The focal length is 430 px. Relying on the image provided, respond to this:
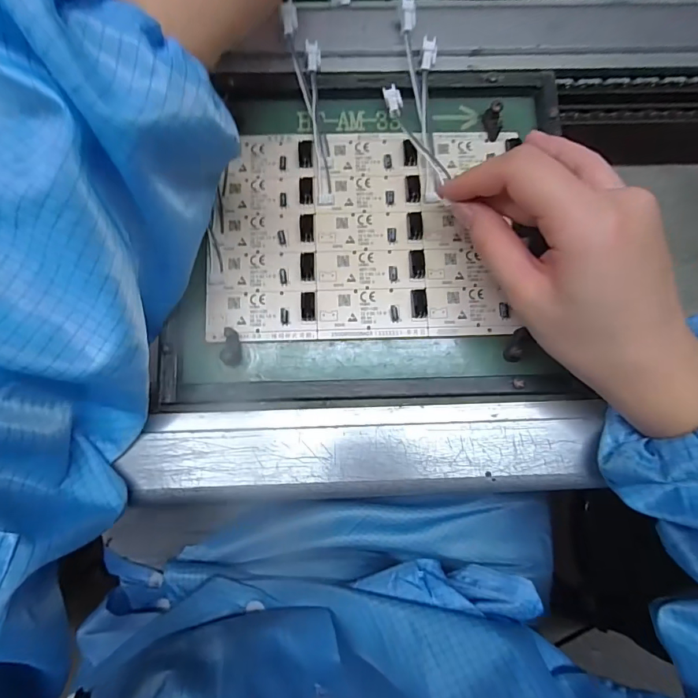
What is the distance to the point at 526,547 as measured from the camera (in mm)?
429

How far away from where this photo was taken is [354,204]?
0.265 m

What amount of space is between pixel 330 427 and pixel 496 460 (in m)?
0.093

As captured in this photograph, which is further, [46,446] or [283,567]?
[283,567]

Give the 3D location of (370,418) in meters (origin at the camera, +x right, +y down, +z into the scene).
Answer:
(0.012, 0.039, 0.239)

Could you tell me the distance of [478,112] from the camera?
274 millimetres

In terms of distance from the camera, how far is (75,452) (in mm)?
220

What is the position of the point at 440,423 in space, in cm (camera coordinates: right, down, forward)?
(5.1, 4.2, 23.9)

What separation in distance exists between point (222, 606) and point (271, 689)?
12.9 cm

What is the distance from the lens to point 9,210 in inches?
5.86

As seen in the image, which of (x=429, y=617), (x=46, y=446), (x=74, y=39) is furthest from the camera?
(x=429, y=617)

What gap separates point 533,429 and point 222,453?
0.172 m

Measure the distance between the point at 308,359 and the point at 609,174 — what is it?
0.183 meters

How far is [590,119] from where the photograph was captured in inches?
12.46

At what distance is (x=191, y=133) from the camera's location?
162 mm

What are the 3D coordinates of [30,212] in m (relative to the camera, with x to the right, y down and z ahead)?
(-0.110, -0.047, 0.148)

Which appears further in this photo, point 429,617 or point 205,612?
point 205,612

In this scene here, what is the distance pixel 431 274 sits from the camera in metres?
0.259

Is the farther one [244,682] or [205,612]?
[205,612]

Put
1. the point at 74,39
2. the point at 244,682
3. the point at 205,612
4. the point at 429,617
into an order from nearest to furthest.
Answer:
the point at 74,39 → the point at 244,682 → the point at 429,617 → the point at 205,612

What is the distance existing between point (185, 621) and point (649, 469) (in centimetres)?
34.8

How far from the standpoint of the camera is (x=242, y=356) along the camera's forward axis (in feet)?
0.822

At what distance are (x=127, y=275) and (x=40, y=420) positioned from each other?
7.9cm
